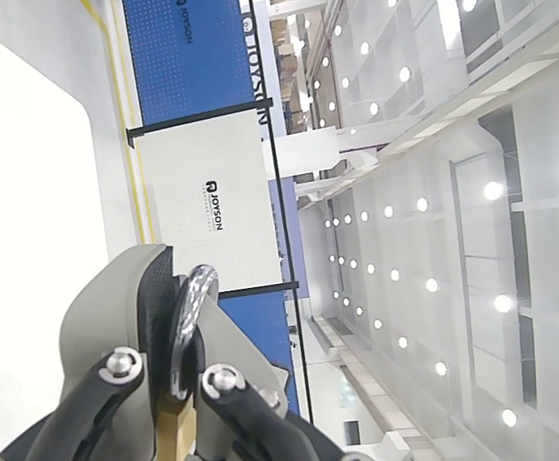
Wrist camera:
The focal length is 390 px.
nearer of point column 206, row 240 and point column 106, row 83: point column 106, row 83
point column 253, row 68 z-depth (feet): 10
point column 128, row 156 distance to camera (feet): 10
